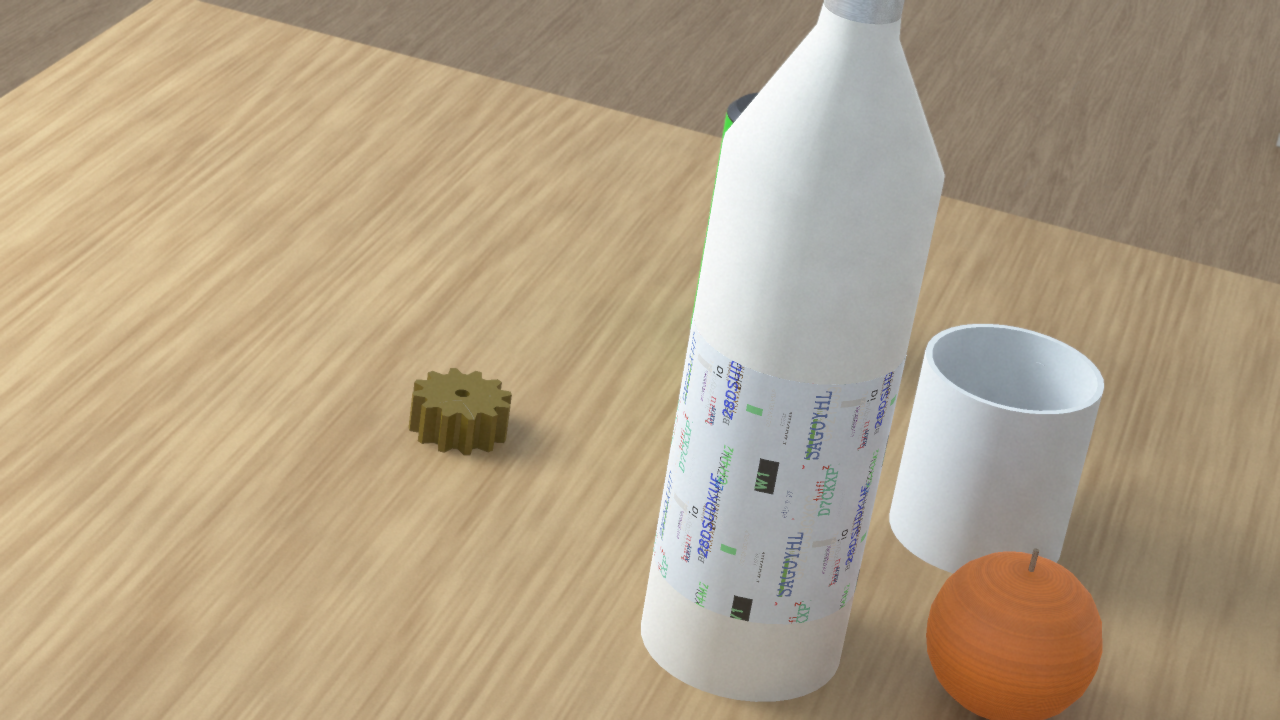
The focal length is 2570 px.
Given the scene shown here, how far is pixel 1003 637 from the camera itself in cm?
105.3

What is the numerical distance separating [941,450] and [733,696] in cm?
16.7

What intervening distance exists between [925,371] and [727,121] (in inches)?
7.52

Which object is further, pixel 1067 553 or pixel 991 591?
pixel 1067 553

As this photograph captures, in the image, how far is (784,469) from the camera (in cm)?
102.5

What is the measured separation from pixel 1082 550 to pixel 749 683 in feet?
0.741

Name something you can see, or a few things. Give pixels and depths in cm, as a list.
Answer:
- gear [460,411]: 121.6 cm
- bottle [794,364]: 100.2 cm

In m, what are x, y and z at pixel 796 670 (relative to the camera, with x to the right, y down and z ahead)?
(0.066, 0.130, 1.078)

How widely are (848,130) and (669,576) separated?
218 mm

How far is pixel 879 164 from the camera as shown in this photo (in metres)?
0.971

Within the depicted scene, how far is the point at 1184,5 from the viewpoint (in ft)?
13.416

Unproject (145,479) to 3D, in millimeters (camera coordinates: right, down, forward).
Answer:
(-224, 54, 1164)

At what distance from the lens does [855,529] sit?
105.8 cm

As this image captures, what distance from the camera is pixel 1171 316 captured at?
145.9 cm

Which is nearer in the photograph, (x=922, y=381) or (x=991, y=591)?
(x=991, y=591)

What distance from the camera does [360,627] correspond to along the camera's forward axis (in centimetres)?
108.7

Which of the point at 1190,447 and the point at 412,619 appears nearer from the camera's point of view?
the point at 412,619

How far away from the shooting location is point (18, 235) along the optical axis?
1351 millimetres
